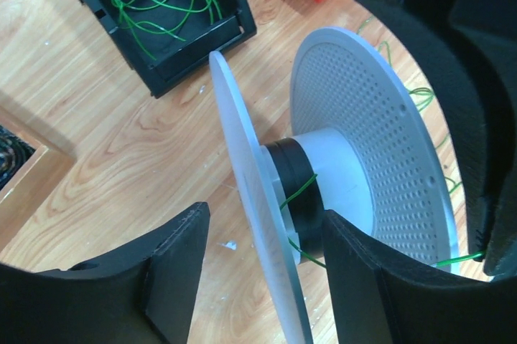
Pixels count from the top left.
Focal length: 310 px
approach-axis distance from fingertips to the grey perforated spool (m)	0.051
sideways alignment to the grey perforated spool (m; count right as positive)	0.043
